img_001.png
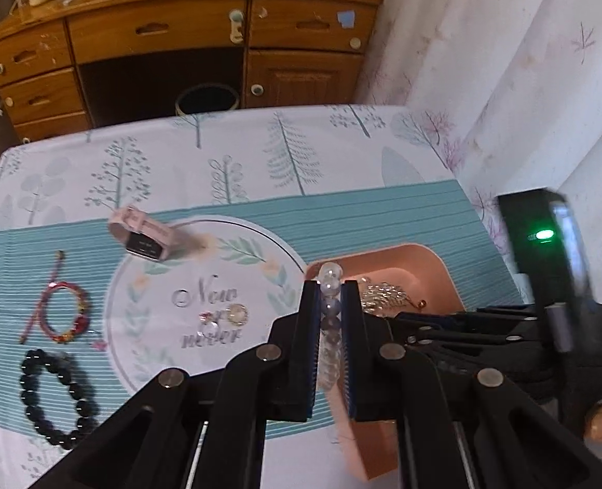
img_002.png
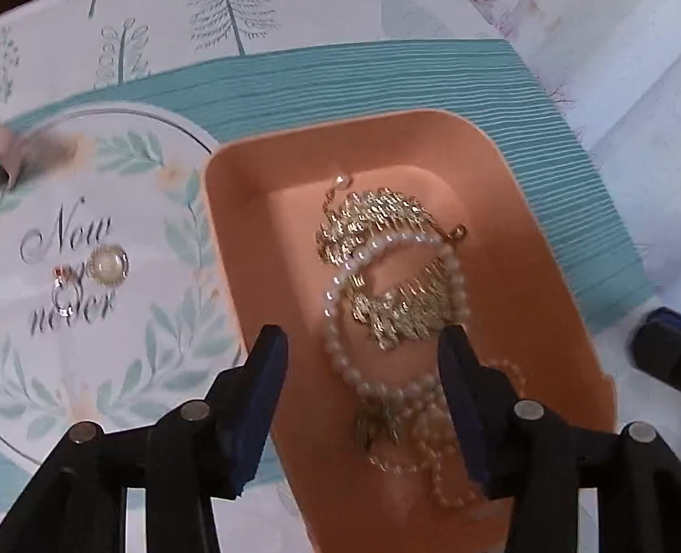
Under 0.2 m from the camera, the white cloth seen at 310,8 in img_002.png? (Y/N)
N.
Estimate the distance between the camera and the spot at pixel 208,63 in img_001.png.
Its depth is about 0.723 m.
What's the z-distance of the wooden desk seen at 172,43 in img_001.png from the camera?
Estimated at 0.642 m.
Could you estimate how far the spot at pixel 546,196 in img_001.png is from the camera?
Somewhere near 0.109 m.
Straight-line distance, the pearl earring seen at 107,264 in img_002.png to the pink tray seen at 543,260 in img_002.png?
Straight line: 0.198 m.
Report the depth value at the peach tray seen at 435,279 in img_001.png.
It's about 0.280 m away.
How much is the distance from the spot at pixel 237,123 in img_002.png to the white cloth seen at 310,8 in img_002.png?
It's about 0.122 m.
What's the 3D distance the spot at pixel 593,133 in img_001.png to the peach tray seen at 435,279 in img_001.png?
approx 0.287 m
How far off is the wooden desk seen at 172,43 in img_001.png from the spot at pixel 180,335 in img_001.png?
Approximately 0.729 m.
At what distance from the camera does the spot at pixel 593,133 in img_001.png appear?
0.252 m from the camera.
